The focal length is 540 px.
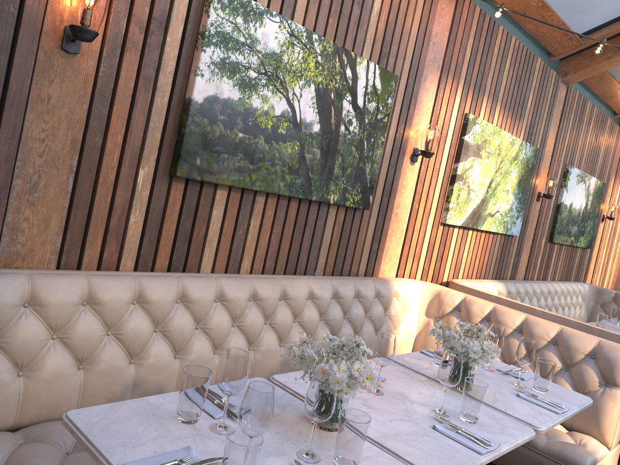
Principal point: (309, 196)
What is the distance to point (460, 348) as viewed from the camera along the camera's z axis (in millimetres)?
2387

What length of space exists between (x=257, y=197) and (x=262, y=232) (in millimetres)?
229

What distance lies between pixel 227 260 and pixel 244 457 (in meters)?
1.92

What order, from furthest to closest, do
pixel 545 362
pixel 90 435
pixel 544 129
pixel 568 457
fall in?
pixel 544 129 → pixel 568 457 → pixel 545 362 → pixel 90 435

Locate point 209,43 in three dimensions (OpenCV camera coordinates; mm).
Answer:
(-505, -769, 2702)

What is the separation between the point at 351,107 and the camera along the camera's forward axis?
11.6 ft

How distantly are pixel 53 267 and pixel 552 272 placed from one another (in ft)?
21.0

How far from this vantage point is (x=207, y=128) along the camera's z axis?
9.12ft

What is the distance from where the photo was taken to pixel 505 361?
374cm

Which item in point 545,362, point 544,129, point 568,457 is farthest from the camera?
point 544,129

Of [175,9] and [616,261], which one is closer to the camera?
[175,9]

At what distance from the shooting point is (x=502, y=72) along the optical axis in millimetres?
5112

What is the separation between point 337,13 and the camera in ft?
11.1

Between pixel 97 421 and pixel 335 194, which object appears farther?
pixel 335 194

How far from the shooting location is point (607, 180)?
26.5 ft

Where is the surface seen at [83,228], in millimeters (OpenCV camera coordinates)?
(-1042, 148, 2469)

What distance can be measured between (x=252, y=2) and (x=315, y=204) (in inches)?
52.7

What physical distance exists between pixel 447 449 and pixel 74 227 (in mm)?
1806

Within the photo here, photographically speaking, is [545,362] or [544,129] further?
[544,129]

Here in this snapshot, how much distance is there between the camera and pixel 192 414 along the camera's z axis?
1.61 m

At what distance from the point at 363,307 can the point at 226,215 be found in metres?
1.30

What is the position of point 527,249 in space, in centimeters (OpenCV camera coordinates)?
(257, 63, 634)

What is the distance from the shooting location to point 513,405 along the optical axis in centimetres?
241
